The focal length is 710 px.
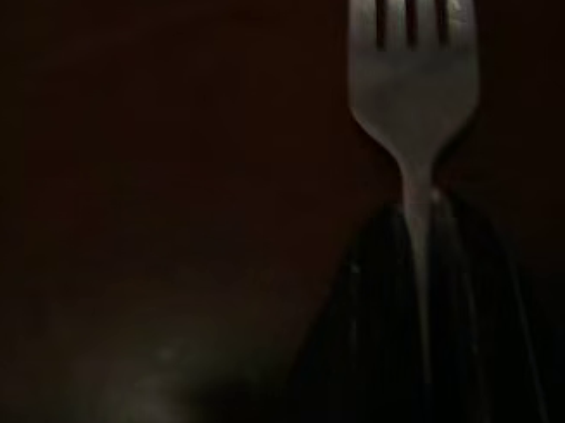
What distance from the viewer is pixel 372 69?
113 mm

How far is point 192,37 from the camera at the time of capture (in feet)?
0.471

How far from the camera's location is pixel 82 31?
149mm

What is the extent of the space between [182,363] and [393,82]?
0.060 meters

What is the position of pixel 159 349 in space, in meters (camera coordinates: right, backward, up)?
(-0.021, -0.129, -0.023)

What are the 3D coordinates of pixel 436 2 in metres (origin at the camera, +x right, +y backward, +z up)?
(0.026, -0.114, 0.035)

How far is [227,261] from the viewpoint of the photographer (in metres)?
0.130

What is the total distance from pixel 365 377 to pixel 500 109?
0.192ft

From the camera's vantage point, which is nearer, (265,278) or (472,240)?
(472,240)

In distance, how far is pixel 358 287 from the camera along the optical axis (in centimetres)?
8.2

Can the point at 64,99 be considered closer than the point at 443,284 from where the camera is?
No

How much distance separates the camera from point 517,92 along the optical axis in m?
0.111

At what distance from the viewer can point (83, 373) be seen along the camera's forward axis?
0.130m

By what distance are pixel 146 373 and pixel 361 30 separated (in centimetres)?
6.9

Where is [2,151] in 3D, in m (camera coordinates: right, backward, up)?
(-0.054, -0.145, 0.012)

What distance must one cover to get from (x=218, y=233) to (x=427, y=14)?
0.177 ft

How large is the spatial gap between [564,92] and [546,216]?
21 mm

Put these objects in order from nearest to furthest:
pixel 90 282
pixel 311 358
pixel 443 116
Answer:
pixel 311 358
pixel 443 116
pixel 90 282

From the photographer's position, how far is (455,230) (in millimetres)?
89

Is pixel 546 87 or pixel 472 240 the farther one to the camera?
pixel 546 87

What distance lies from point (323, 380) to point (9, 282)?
0.084 meters

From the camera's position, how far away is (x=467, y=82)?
110 millimetres

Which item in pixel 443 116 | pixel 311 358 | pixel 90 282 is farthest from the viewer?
pixel 90 282
